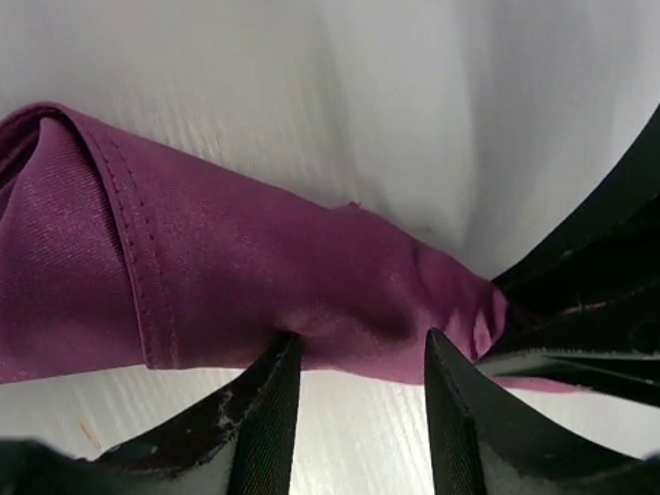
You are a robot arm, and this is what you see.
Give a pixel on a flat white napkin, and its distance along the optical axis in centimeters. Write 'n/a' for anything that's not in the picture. n/a
Work out how far the napkin seen at (226,267) is from the camera's viewpoint. Answer in centimeters. Number only. Write 'n/a' for anything that's not in the picture. 13
